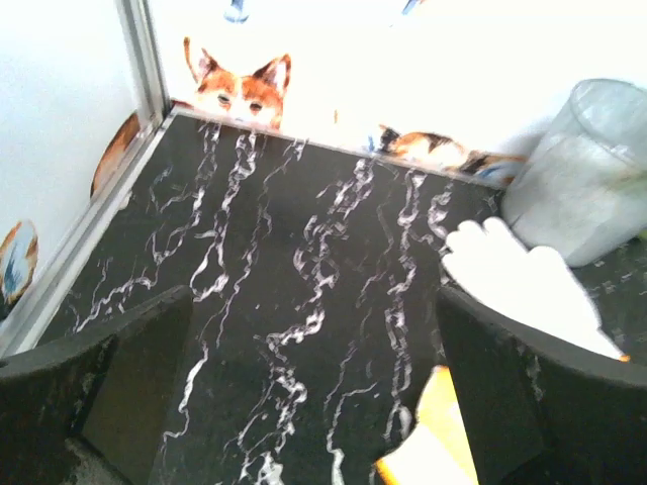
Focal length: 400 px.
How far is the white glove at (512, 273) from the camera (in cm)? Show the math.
True size ≈ 19.3 cm
Opposite edges: (447, 236), (599, 322)
Size in pixels = √((599 - 447)² + (322 - 236)²) = 175 px
Depth = focal length × true size / size in pixels = 400 × 19.3 / 175 = 44.1 cm
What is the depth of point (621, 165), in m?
0.379
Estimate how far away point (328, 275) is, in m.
0.440
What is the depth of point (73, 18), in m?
0.398
